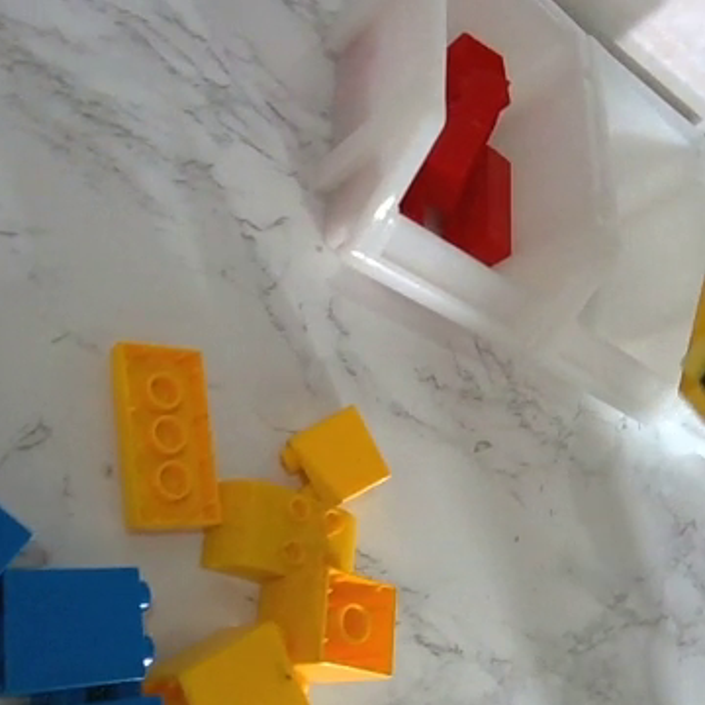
In a top-to-bottom list of what's in the photo, would the yellow cube at (335, 453) be placed ahead of the yellow brick at (335, 617)?
Answer:
yes
After mirroring the image horizontally, which of the two has the larger x coordinate, the yellow lego at (157, 382) or the yellow brick at (335, 617)?
Answer:
the yellow lego
Starting your eye at the yellow brick at (335, 617) in the image and moving it to the yellow lego at (157, 382), does your gaze move left or right?
Answer:
left
Reading the photo as a north-up map, which of the yellow lego at (157, 382) or the yellow brick at (335, 617) would you reach first when walking in from its northern edge?
Answer:
the yellow lego
